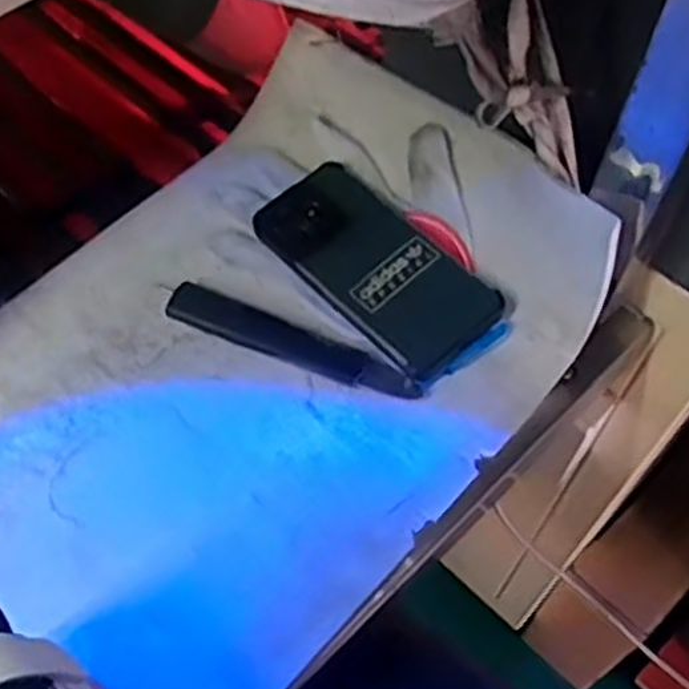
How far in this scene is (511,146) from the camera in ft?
1.845

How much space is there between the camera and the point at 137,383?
1.767ft

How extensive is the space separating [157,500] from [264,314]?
13.6cm

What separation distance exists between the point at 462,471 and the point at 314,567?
107mm

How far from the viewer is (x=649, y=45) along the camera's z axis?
423 millimetres

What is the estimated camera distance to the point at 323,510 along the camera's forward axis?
498 millimetres

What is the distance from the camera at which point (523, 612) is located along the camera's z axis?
109.5 centimetres

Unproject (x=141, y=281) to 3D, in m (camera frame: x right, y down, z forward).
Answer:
(-0.134, -0.042, 0.573)

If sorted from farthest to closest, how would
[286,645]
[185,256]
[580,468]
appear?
[580,468]
[185,256]
[286,645]

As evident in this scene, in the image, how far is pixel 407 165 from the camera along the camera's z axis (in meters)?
0.600

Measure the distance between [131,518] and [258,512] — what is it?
0.073 meters

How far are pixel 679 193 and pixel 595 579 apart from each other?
22.87 inches

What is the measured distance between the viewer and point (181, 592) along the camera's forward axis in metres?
0.472

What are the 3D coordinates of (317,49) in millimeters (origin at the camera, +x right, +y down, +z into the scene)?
(-20, -213, 632)

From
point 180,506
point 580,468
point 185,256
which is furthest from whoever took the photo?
point 580,468

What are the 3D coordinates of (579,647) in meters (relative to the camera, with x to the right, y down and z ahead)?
(0.286, 0.370, 1.084)

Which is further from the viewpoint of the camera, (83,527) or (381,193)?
(381,193)

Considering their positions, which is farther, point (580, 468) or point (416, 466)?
point (580, 468)

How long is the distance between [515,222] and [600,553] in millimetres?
559

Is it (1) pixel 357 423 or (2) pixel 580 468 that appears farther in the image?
(2) pixel 580 468

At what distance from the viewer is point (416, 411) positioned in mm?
532

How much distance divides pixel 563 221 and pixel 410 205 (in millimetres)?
109

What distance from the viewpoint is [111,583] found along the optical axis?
474mm
